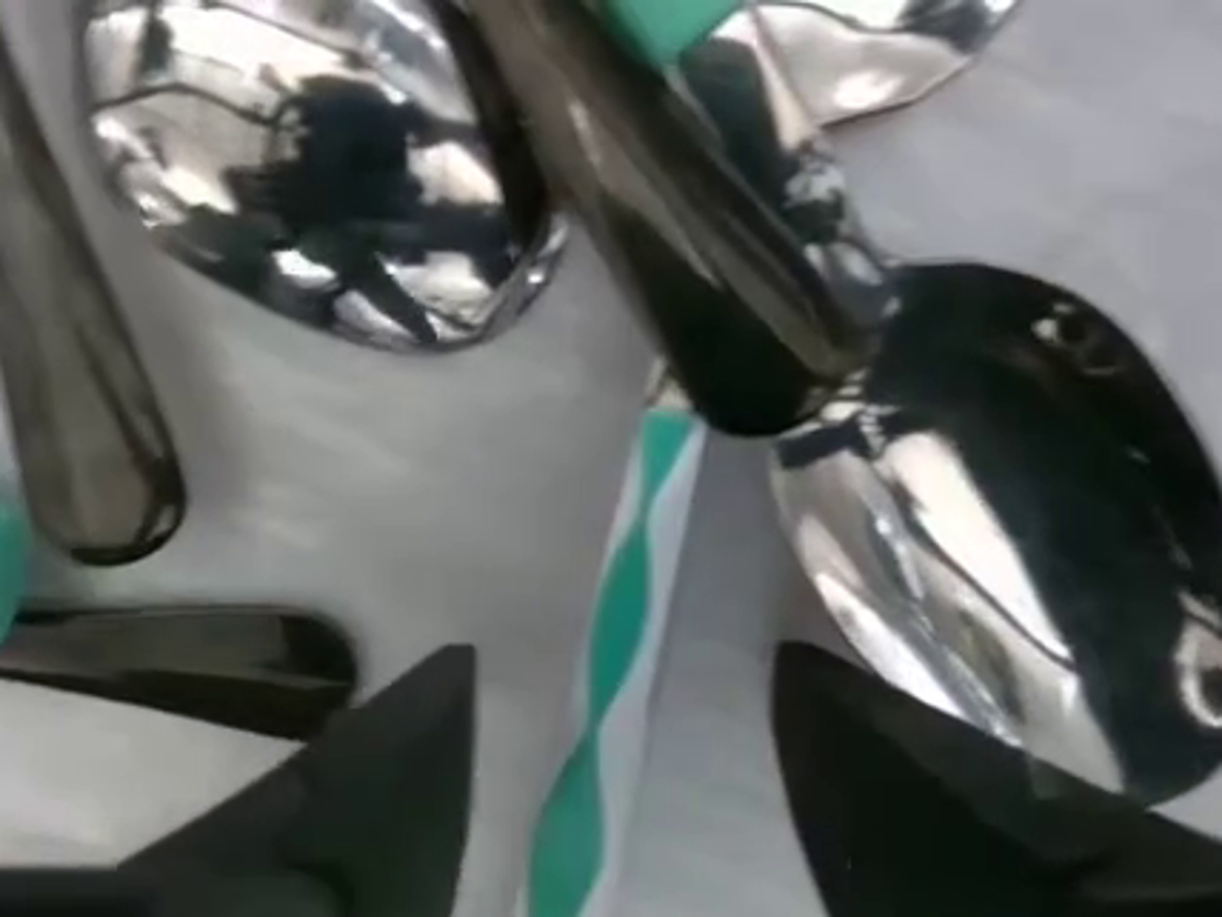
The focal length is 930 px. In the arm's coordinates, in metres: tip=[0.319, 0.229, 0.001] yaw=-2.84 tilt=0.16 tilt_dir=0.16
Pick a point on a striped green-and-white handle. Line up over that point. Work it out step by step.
Striped green-and-white handle: pixel (620, 672)
Where the gripper would land: (620, 674)
Offset right in the image ≈ 0.001 m
Offset up in the image ≈ 0.002 m
Image right, in the arm's axes = (cos(yaw), sin(yaw)) = (cos(-2.84), sin(-2.84)) = (-0.955, -0.297)
Image up, in the arm's axes = (-sin(yaw), cos(yaw)) = (0.297, -0.955)
Move = offset right · image right + offset up · image up = 0.001 · (-0.955, -0.297) + 0.002 · (0.297, -0.955) = (0.000, -0.002) m
New position = tip + move = (0.319, 0.229) + (0.000, -0.002) = (0.319, 0.227) m
Length of the move = √(0.000² + (-0.002)²) = 0.002 m
Lined up before the move (within 0.02 m)? 0.002 < 0.02, so yes
